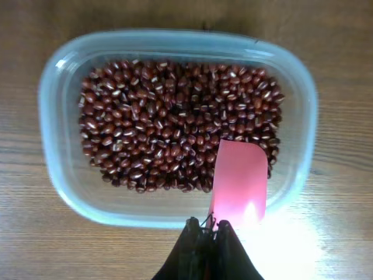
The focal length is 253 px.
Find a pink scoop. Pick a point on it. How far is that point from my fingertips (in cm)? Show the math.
Where the fingertips would meet: pixel (212, 232), depth: about 9.5 cm
Pink scoop: pixel (240, 183), depth: about 10.7 cm
Ahead = object depth - fingertip depth = 10.7 - 9.5 = 1.2 cm
Right of the fingertips: about 1.2 cm
Down from the fingertips: about -1.6 cm
Total distance = sqrt(ahead^2 + right^2 + down^2) = sqrt(1.2^2 + 1.2^2 + (-1.6)^2) = 2.3 cm
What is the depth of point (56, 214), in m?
0.235
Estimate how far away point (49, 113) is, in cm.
14.2
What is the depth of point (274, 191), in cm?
17.4
